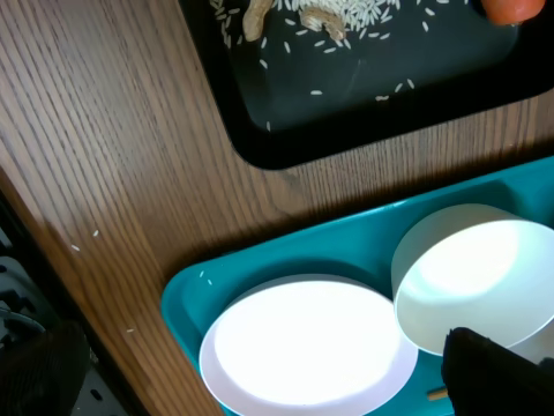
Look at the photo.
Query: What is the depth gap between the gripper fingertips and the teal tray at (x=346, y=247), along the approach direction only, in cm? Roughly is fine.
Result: 18cm
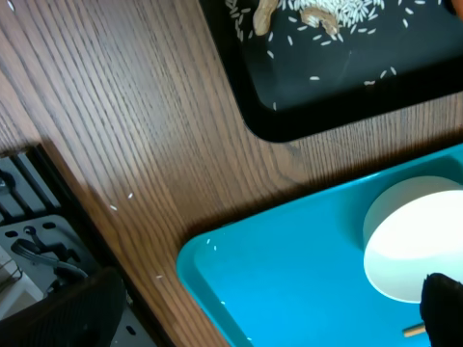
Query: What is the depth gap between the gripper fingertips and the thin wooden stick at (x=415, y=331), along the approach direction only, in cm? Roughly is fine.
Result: 18cm
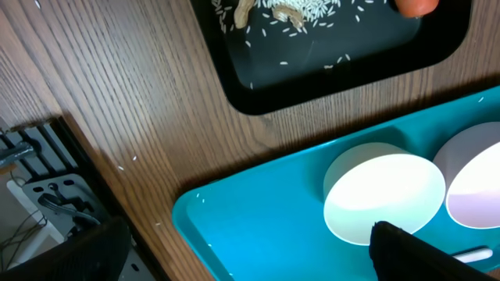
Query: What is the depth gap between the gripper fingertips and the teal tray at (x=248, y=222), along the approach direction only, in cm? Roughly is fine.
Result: 18cm
